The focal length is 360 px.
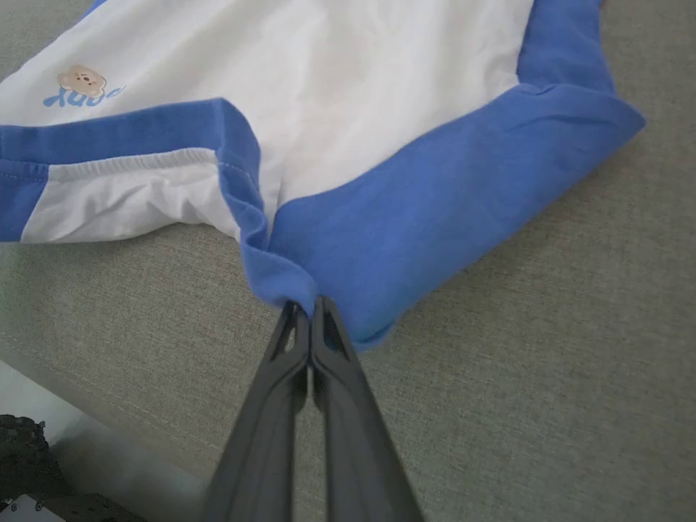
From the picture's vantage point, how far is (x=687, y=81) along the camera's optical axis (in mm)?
202

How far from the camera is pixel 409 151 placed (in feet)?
0.62

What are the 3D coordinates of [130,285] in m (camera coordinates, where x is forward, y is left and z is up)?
(0.196, 0.126, -0.014)

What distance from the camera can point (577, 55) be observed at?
0.653ft

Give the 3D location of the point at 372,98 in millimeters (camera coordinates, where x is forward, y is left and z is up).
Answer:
(211, -13, 91)

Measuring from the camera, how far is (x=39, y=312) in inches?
7.90

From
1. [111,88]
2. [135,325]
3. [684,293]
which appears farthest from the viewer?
[111,88]

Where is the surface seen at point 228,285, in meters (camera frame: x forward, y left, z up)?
(0.184, 0.063, -0.013)

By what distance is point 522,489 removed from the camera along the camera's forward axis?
0.433ft

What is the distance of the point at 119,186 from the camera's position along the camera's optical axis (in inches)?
7.85

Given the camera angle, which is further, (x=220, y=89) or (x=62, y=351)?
(x=220, y=89)

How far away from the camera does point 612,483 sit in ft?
0.42

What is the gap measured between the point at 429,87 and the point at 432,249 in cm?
9.5

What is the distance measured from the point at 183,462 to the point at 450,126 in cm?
20.6

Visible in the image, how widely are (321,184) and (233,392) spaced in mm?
115

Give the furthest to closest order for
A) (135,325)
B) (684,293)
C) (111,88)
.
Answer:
1. (111,88)
2. (135,325)
3. (684,293)

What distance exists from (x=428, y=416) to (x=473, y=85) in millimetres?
163

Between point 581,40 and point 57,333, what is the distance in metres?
0.33

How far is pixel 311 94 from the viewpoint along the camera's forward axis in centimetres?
21.6

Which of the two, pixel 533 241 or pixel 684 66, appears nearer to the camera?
pixel 533 241

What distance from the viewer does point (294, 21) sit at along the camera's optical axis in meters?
0.24

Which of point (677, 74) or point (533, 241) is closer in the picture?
point (533, 241)

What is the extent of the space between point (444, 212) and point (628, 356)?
92mm
